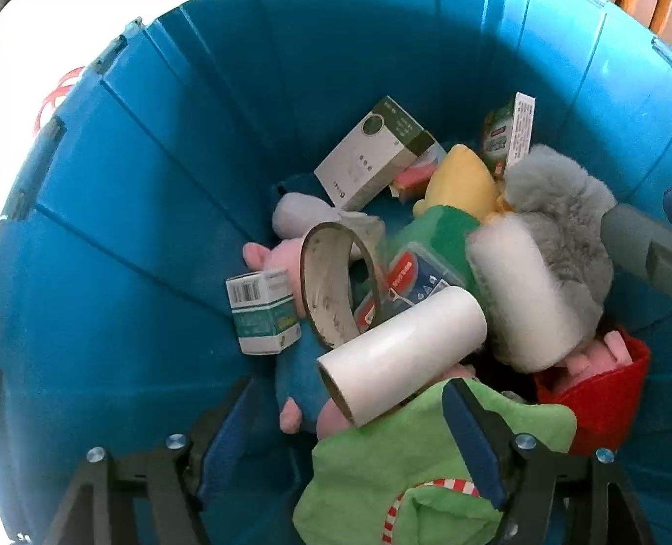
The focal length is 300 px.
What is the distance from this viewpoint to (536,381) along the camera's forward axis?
0.20 meters

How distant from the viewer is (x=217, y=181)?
25.5 cm

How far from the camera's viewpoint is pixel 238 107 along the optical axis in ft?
0.98

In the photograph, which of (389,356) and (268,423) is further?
(268,423)

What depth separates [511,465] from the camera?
0.194ft

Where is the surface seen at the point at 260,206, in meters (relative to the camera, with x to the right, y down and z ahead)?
(-0.087, -0.076, 0.334)

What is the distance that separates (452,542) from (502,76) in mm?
423

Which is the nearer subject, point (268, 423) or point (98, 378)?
point (98, 378)

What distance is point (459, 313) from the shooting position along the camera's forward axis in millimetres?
167

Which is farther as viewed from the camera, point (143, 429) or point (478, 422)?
point (143, 429)

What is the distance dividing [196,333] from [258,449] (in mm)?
98

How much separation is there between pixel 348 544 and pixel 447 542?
7.2 centimetres

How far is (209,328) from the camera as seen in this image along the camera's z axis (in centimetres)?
19.8

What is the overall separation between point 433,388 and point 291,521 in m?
0.16

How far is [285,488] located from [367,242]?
0.672 ft

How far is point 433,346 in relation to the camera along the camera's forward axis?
159 mm

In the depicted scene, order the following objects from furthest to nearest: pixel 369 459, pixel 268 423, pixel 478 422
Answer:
pixel 268 423 → pixel 369 459 → pixel 478 422

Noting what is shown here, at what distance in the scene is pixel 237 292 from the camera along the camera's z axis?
22.2 cm

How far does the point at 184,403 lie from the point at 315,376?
0.337 feet

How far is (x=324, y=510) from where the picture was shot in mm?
165

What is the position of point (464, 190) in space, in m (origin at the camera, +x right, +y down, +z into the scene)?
(0.110, -0.073, 0.239)

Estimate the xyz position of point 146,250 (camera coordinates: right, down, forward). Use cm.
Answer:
(-11.5, -1.6, 15.8)

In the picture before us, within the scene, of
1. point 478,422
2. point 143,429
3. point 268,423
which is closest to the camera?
point 478,422
